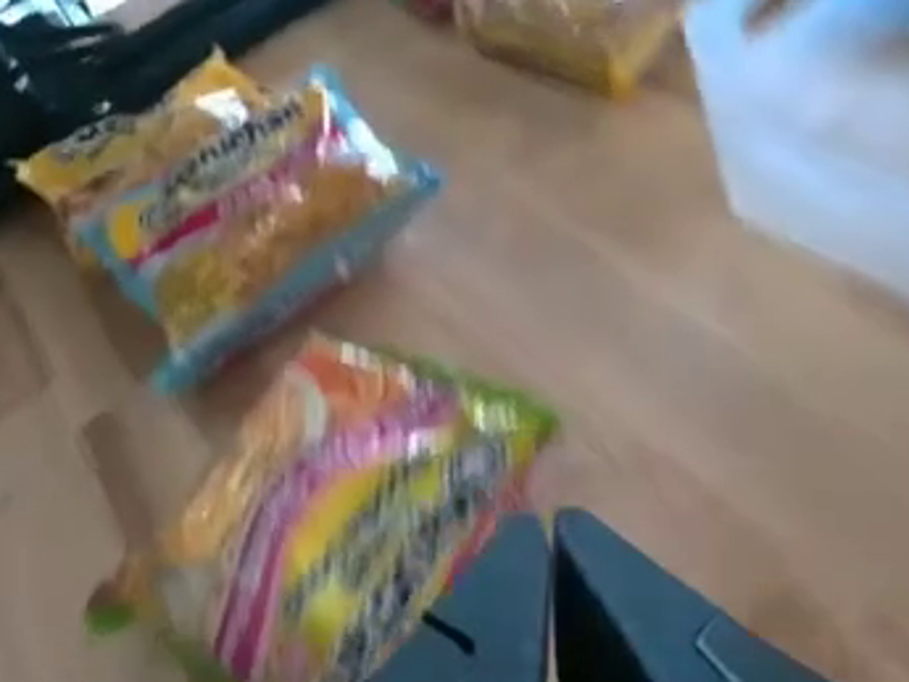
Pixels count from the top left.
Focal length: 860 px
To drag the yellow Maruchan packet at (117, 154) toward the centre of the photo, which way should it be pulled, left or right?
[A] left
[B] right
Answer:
B
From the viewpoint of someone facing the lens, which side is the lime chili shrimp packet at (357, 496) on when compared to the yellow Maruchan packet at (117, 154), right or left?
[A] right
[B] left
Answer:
B
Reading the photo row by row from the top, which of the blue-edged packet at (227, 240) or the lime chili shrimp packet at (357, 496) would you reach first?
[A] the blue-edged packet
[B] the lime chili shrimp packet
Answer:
A
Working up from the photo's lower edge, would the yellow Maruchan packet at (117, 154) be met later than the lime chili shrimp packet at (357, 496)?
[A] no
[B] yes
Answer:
B
